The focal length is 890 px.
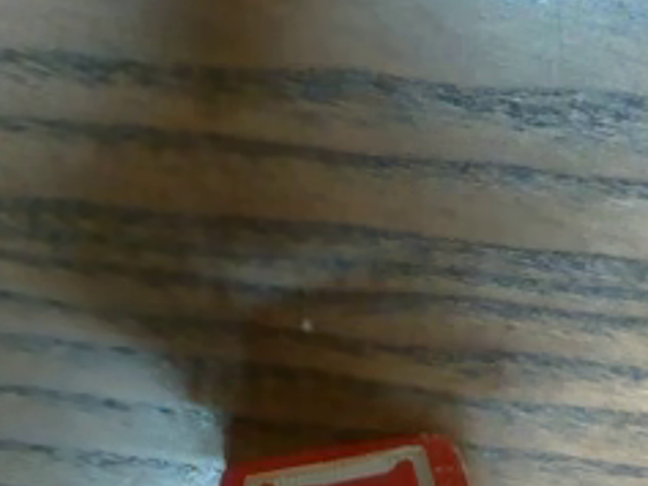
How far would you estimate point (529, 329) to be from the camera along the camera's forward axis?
0.11m

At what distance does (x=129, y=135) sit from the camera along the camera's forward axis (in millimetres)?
102

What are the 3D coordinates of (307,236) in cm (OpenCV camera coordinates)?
(-0.2, -0.1, 10.5)

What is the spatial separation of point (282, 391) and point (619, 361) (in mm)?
42

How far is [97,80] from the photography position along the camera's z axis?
100 millimetres

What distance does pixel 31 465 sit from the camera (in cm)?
11.4

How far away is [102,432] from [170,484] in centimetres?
1.1

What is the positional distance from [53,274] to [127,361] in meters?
0.01

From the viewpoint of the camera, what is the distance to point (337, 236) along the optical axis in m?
0.11

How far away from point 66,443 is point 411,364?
4.5 centimetres

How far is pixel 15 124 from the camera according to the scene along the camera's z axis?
0.331 feet

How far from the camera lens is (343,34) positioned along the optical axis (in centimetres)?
9.9

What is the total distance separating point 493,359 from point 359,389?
17 mm

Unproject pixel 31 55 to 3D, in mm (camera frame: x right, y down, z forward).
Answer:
(-33, -21, 99)

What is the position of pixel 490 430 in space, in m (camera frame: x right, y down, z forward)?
(0.021, 0.024, 0.114)

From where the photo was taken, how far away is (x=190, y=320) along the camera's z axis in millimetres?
108

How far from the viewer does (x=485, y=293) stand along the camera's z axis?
108 mm
